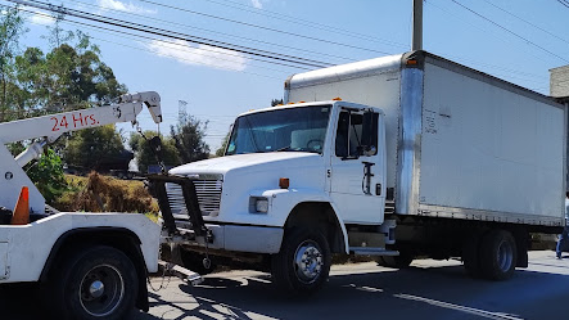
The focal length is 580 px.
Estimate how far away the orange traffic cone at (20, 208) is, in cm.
570.3
